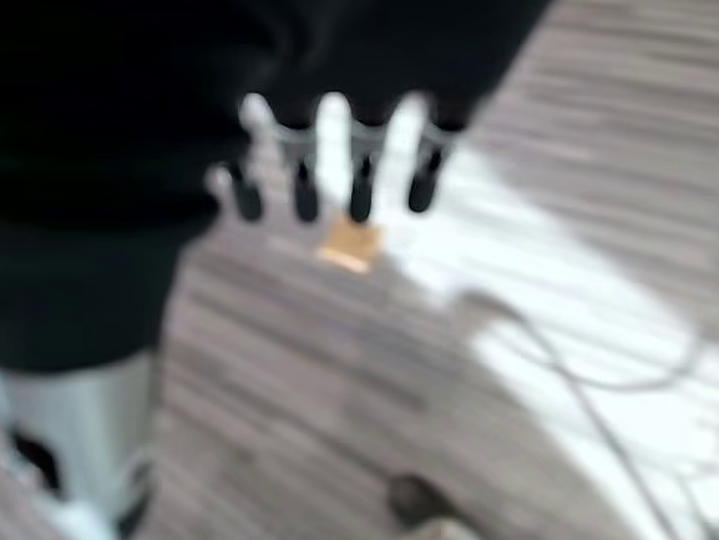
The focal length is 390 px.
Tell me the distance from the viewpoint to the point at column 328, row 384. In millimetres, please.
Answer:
roughly 627 millimetres
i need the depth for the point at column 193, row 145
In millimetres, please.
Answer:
roughly 68 millimetres
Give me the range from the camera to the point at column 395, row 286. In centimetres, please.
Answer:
roughly 67.1 centimetres
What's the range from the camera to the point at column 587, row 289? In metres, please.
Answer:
roughly 0.602 metres
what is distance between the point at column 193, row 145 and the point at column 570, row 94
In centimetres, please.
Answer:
roughly 84.7 centimetres
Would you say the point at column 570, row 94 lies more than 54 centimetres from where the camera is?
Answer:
yep
